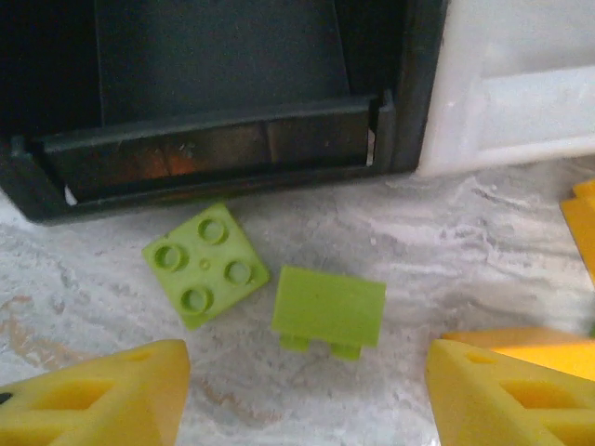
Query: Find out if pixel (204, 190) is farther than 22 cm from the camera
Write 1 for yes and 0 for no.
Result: 0
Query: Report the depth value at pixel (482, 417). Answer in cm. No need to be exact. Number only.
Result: 7
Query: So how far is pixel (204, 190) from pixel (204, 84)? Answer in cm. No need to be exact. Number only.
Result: 6
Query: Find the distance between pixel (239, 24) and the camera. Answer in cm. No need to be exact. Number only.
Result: 15
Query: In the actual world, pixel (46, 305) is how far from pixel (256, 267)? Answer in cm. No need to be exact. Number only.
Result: 8
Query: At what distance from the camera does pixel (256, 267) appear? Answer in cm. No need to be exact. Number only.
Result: 12
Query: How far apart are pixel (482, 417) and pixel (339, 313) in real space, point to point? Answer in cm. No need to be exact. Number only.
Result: 5
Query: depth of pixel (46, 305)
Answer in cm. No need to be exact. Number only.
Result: 14
